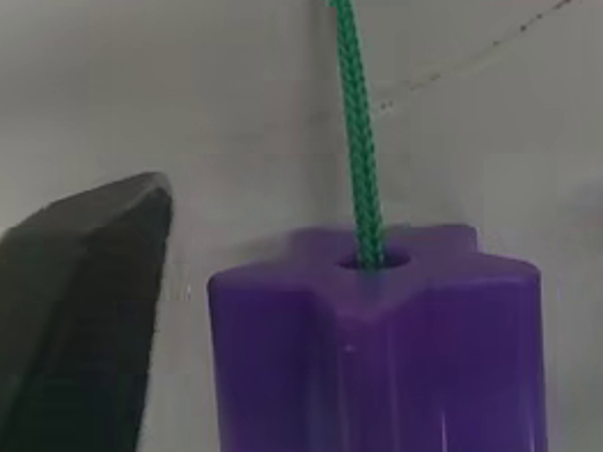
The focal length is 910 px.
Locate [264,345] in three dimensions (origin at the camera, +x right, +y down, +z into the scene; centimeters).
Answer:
(-0.3, 1.1, 8.9)

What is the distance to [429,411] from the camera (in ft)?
0.282

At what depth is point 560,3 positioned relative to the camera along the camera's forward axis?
0.332ft

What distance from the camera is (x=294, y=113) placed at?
106 millimetres

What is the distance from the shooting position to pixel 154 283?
9.6cm

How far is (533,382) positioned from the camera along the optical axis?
3.48 inches

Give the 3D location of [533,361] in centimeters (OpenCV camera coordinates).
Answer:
(2.2, 1.3, 8.8)

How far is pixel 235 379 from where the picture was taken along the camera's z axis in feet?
0.301

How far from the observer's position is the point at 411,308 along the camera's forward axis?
0.084m

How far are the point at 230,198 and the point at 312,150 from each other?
12 mm

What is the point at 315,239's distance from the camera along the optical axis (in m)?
0.106

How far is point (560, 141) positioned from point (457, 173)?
0.013 m

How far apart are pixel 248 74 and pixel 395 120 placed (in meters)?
0.018

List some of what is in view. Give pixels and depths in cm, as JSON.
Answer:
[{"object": "purple block", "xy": [384, 407], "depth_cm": 8.3}]
